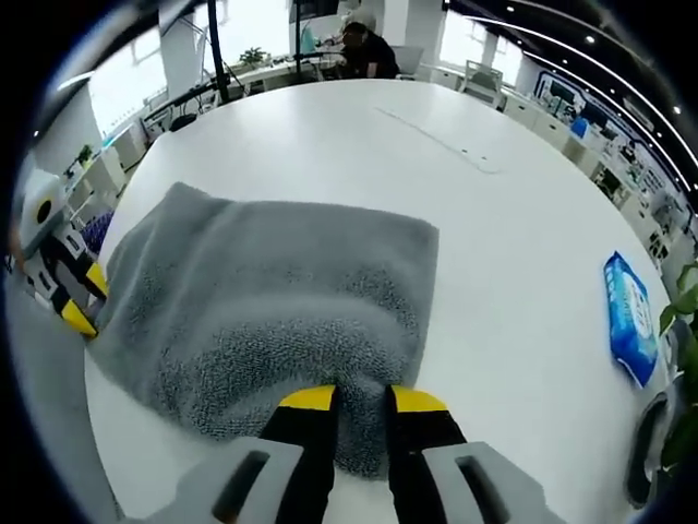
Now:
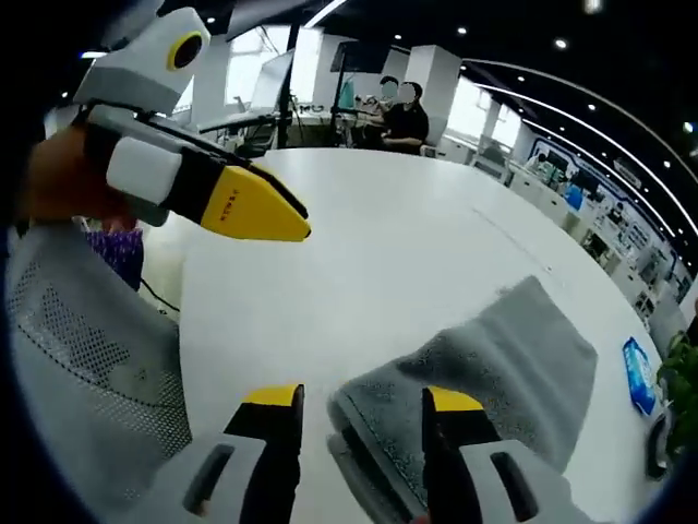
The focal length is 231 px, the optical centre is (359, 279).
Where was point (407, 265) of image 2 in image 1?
[228, 170]
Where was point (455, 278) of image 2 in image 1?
[268, 168]
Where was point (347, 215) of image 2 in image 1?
[214, 147]
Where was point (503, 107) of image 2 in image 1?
[500, 39]
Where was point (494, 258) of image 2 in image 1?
[353, 141]
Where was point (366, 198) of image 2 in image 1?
[245, 127]
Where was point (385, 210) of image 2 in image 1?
[253, 131]
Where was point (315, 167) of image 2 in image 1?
[226, 115]
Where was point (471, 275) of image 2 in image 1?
[294, 161]
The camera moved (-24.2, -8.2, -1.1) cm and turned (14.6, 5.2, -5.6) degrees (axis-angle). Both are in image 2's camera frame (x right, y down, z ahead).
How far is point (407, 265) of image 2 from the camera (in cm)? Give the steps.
In image 1: (228, 170)
Lens distortion: too large to triangulate
Estimated depth ≈ 27.1 cm
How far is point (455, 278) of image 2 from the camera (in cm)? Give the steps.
In image 1: (268, 168)
Lens distortion: too large to triangulate
Estimated depth ≈ 27.0 cm
